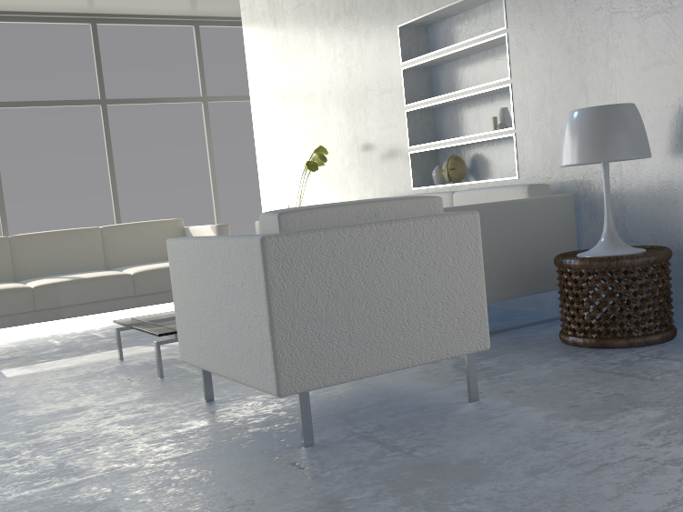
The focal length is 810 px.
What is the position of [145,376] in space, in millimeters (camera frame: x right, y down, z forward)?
(-848, 518, 3458)

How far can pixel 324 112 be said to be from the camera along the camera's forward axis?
577 cm

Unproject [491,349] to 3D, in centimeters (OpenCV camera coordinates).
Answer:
(61, 38, 330)

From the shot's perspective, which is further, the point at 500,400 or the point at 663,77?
the point at 663,77

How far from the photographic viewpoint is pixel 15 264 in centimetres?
500

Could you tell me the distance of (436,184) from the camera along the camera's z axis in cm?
489

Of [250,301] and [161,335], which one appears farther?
[161,335]

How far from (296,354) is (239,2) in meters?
5.69

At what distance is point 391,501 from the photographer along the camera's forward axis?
1.76 metres

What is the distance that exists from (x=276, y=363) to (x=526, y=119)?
7.89 ft

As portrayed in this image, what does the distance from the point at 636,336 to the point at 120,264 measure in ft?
11.3

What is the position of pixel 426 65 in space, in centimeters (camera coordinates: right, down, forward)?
(51, -114, 490)

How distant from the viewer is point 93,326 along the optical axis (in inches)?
211

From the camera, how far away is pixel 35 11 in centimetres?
682

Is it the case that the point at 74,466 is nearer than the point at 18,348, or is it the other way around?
the point at 74,466

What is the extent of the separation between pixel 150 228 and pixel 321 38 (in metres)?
1.78

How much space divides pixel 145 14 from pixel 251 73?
133cm

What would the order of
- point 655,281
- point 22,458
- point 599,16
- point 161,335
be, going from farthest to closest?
point 599,16 > point 161,335 > point 655,281 > point 22,458

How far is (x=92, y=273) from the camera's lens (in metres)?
4.85

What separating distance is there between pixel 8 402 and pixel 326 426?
151cm

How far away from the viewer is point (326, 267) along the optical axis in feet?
7.30

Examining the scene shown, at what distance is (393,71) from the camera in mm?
4988

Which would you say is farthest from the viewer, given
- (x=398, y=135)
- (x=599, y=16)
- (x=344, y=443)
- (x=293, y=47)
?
(x=293, y=47)
